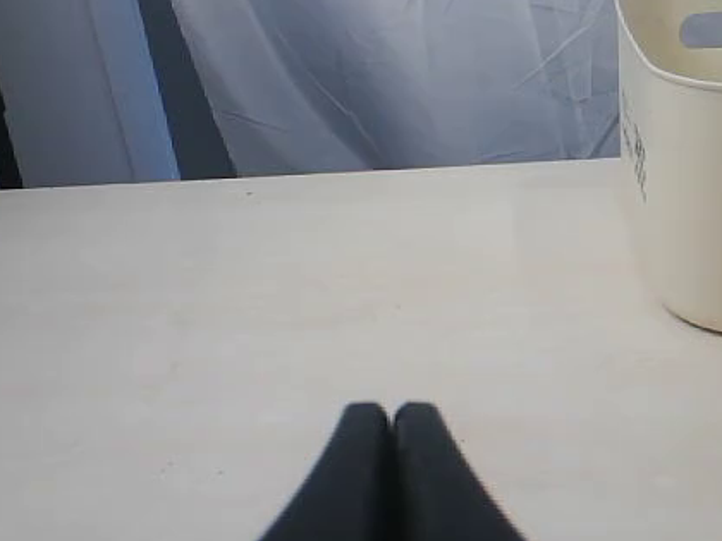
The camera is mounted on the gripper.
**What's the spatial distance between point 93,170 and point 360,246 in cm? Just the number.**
65.2

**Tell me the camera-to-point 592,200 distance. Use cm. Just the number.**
61.4

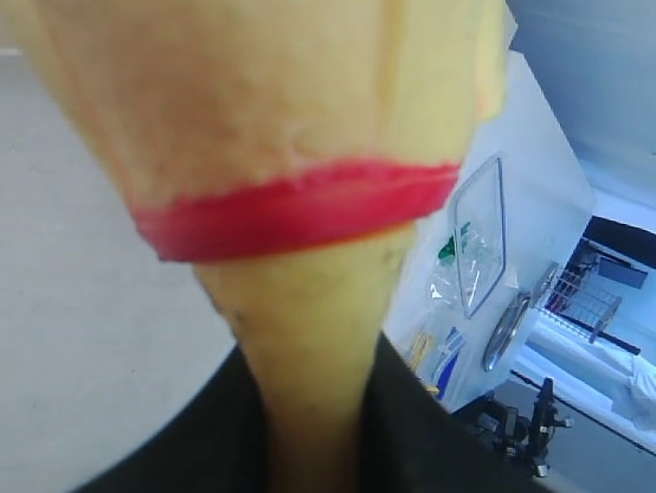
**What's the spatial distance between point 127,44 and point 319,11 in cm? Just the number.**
2.5

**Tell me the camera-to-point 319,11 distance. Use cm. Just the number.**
6.7

